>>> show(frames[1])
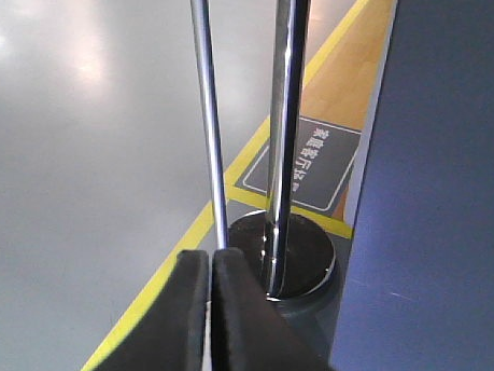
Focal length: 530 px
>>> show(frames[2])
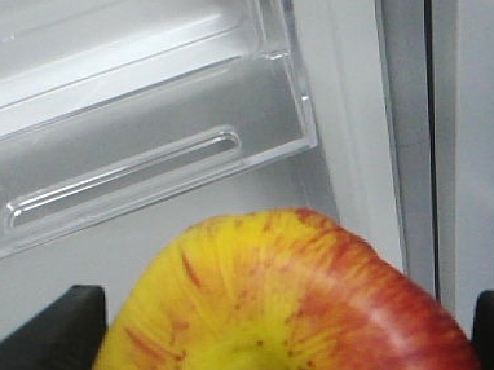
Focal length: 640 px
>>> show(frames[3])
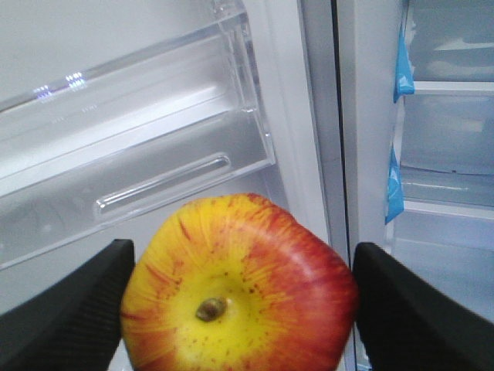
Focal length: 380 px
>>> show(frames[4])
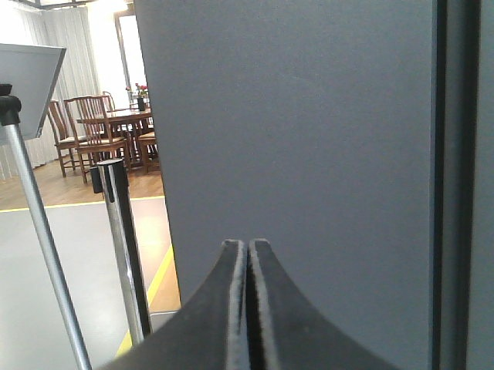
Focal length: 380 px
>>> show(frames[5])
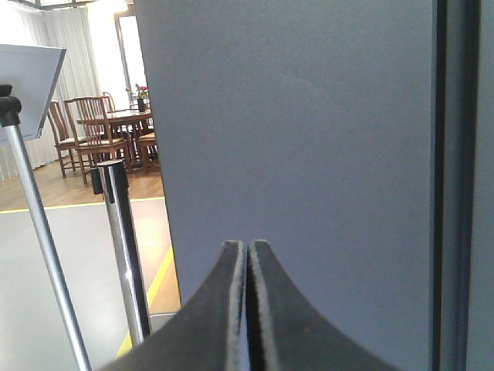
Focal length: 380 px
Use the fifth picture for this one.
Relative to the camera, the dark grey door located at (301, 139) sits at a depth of 469 millimetres.
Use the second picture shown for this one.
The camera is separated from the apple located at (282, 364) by 95 millimetres.
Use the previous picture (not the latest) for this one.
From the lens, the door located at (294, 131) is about 466 millimetres away.
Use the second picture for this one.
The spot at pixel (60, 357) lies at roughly 97 millimetres from the camera.
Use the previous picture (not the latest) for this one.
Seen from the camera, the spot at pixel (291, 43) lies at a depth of 445 millimetres.
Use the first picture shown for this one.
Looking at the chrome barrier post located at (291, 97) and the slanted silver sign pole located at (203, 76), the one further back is the chrome barrier post.
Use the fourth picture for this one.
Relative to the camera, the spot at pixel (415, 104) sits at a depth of 459 millimetres.
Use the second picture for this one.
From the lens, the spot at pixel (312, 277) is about 97 millimetres away.
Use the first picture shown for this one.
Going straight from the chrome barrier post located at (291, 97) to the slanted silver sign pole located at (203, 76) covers 248 millimetres.
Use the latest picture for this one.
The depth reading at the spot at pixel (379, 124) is 465 millimetres.
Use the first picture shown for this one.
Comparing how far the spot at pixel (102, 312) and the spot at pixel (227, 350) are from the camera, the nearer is the spot at pixel (227, 350).
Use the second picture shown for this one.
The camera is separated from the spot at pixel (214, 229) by 105 millimetres.
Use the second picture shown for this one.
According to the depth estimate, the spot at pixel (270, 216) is 106 millimetres from the camera.
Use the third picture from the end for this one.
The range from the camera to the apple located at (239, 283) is 93 millimetres.
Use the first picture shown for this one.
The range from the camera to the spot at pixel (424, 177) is 479 millimetres.
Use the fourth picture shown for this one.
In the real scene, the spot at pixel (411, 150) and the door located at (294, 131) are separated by 148 millimetres, point to point.
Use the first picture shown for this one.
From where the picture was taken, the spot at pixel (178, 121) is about 1659 millimetres away.
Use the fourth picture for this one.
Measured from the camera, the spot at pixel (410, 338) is 525 millimetres away.
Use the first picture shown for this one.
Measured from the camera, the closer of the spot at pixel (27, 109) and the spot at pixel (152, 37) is the spot at pixel (27, 109).
